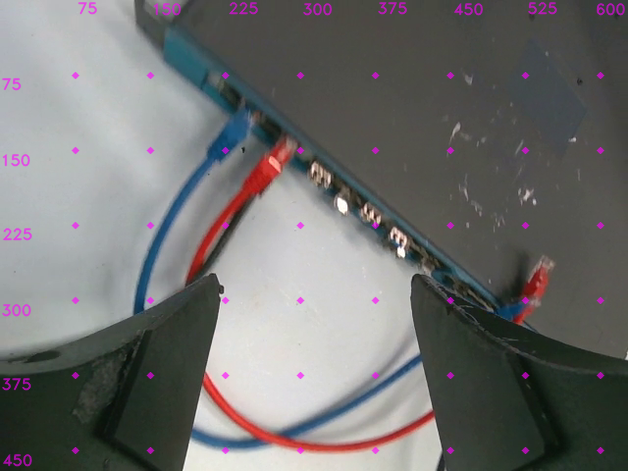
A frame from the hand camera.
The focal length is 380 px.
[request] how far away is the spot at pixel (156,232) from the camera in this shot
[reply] about 8.9 in
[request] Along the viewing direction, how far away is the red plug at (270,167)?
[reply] about 8.1 in
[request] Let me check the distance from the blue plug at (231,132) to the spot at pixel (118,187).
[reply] about 2.9 in
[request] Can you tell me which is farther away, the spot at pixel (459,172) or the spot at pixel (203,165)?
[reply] the spot at pixel (459,172)
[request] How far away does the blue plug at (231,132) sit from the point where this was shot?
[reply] about 8.0 in
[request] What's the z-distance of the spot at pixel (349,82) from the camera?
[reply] about 8.7 in
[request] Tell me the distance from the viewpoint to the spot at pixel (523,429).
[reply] about 2.7 in
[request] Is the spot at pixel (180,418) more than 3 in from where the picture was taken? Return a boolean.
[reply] true
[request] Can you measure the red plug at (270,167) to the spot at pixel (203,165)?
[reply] about 1.6 in
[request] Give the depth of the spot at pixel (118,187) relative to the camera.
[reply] about 8.5 in
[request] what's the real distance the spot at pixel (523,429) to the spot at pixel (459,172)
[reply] about 8.4 in
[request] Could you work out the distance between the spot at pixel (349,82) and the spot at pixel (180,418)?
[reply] about 7.5 in
